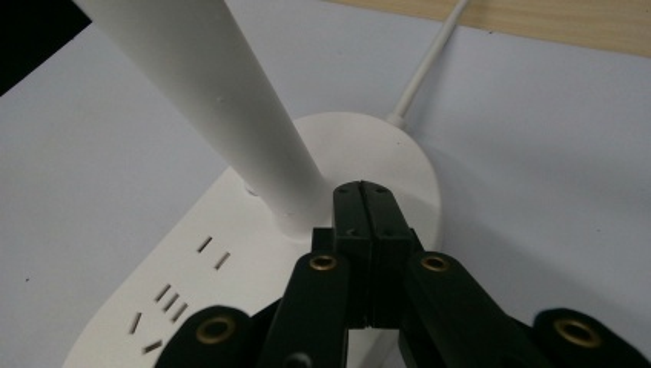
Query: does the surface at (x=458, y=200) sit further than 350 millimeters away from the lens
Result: Nope.
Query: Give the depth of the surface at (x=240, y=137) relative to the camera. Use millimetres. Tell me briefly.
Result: Roughly 80 millimeters.
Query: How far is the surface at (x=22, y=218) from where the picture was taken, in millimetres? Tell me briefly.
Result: It's about 234 millimeters away.
